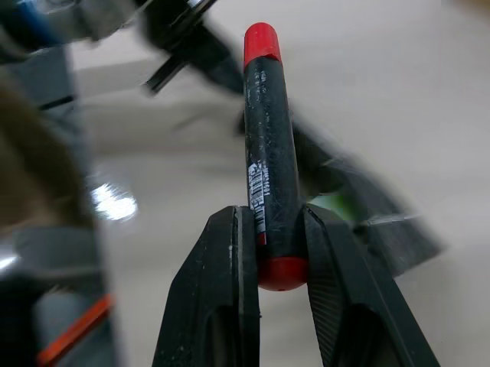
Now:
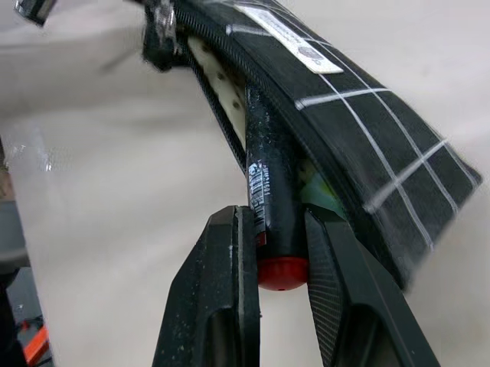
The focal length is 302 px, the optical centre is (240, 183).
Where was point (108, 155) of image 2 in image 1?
[180, 187]
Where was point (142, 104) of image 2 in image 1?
[208, 154]
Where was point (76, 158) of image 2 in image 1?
[155, 187]
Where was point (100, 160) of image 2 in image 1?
[174, 190]
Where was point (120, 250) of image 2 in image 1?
hidden
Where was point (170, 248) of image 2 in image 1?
hidden
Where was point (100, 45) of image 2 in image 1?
[178, 110]
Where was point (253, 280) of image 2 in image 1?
on the gripper
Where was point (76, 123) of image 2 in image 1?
[157, 162]
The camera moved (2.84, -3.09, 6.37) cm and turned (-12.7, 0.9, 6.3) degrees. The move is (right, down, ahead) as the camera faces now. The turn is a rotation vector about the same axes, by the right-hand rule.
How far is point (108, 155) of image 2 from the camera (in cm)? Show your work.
In image 1: (180, 187)
Lens distortion: small
Corrected for the turn = (180, 187) rotated by (12.7, -0.9, -6.3) degrees = (171, 126)
Shift in x = 171 − 108 = 63 px
Pixels from centre = 171 − 240 = -69 px
Depth = (focal length × move right − pixels from centre × move ahead) ÷ shift = (302 × 2.84 − (-69) × 6.37) ÷ 63 = (857.68 − (-439.53)) ÷ 63 = 1297.21 ÷ 63 = 20.6 cm
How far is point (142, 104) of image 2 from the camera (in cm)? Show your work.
In image 1: (208, 154)
Lens distortion: small
Corrected for the turn = (208, 154) rotated by (12.7, -0.9, -6.3) degrees = (195, 88)
Shift in x = 195 − 142 = 53 px
Pixels from centre = 195 − 240 = -45 px
Depth = (focal length × move right − pixels from centre × move ahead) ÷ shift = (302 × 2.84 − (-45) × 6.37) ÷ 53 = (857.68 − (-286.65)) ÷ 53 = 1144.33 ÷ 53 = 21.6 cm
